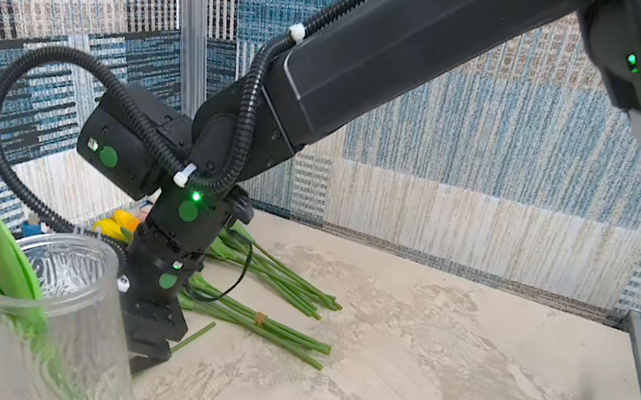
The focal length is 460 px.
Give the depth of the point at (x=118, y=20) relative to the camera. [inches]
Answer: The point at (x=118, y=20) sits about 27.1 inches away.
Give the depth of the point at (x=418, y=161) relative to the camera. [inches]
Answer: The point at (x=418, y=161) sits about 28.9 inches away.
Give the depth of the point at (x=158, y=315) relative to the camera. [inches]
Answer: The point at (x=158, y=315) sits about 14.2 inches away.
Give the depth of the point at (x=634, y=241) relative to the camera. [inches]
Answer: The point at (x=634, y=241) sits about 25.7 inches away.
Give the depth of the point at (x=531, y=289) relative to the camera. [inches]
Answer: The point at (x=531, y=289) sits about 28.2 inches away.
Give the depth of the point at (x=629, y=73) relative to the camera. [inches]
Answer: The point at (x=629, y=73) sits about 11.2 inches away.
